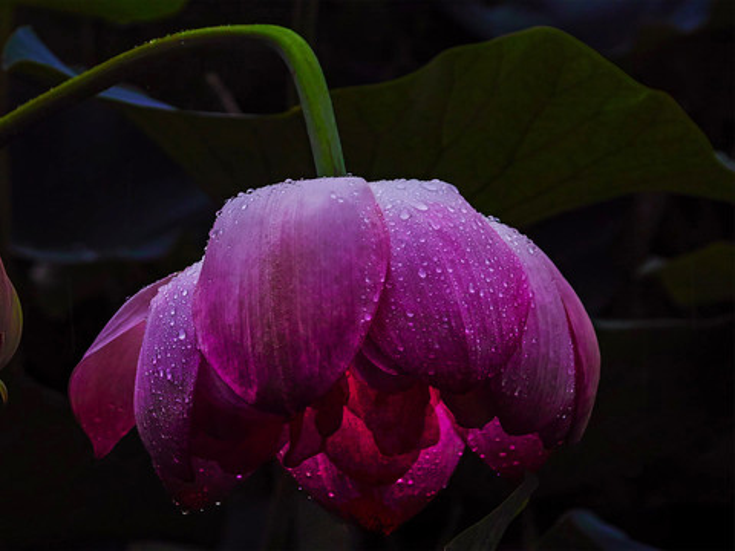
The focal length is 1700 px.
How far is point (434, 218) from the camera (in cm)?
61.9
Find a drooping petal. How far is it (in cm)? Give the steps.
Location: (290, 288)
Edges: (247, 401), (333, 178)
Apparent span = sqrt((333 - 247)^2 + (401 - 178)^2) = 239 px
Physical span ≈ 8.4 cm
Distance from the camera = focal length * physical span / apparent span = 1700 * 8.4 / 239 = 59.7 cm
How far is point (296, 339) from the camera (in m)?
0.586
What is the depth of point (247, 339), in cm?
59.2
